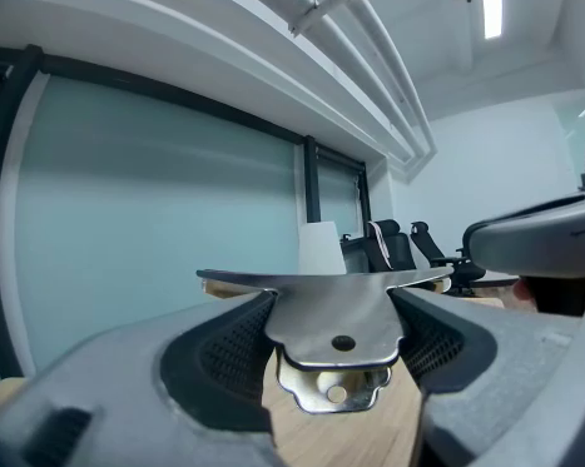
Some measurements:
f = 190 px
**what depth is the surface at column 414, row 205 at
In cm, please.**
231.2 cm

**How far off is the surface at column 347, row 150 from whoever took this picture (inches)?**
61.3 in

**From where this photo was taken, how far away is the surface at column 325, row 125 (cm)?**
111.7 cm

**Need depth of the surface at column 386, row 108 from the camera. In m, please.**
1.143 m

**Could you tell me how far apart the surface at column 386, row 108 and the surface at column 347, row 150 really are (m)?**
0.517 m

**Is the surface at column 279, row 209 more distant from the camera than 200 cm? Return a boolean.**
False

